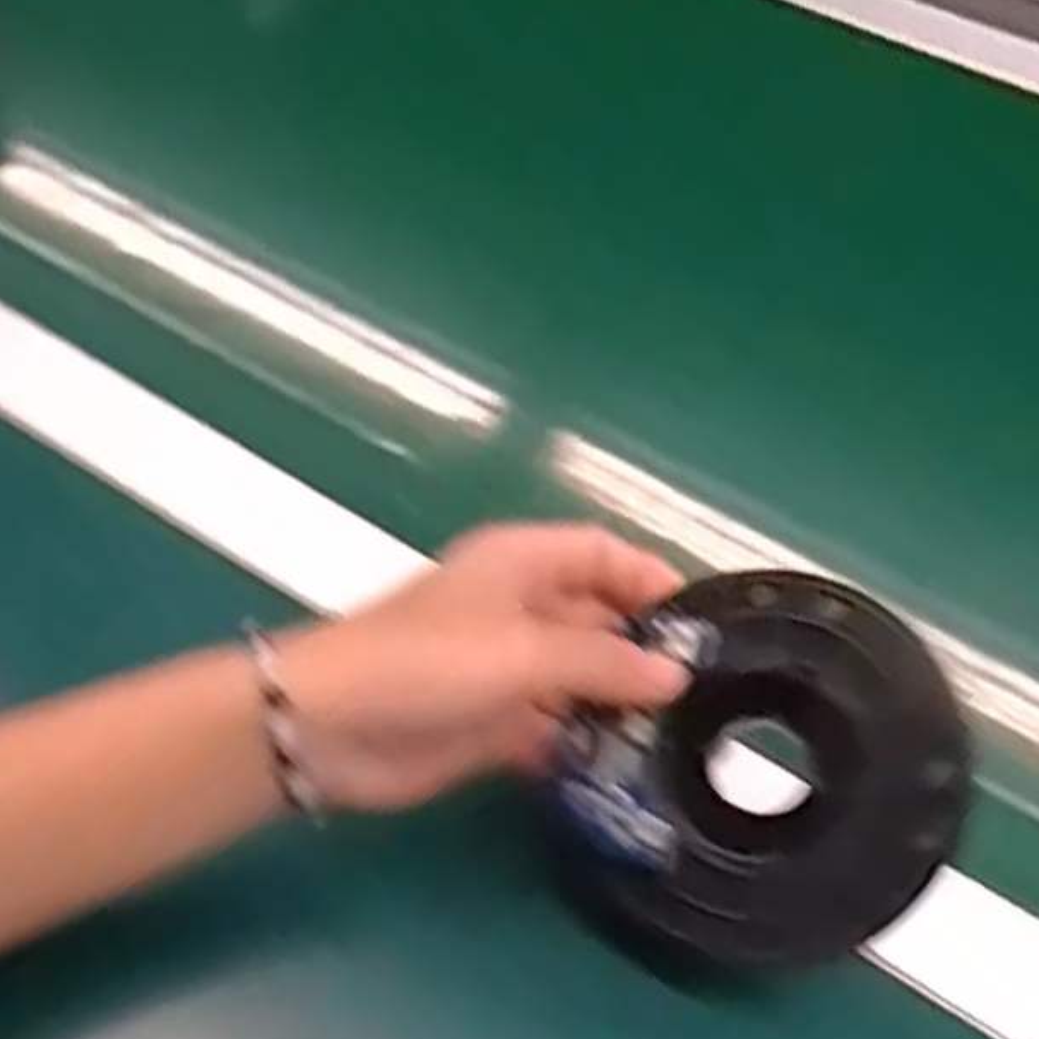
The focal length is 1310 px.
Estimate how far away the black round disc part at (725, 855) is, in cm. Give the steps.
Opposite edges: (549, 776), (974, 773)
Actual size ≈ 11.3 cm
Size in pixels = sqrt((974 - 549)^2 + (776 - 773)^2) = 425 px
Distance = focal length * actual size / size in pixels = 1310 * 11.3 / 425 = 34.8 cm
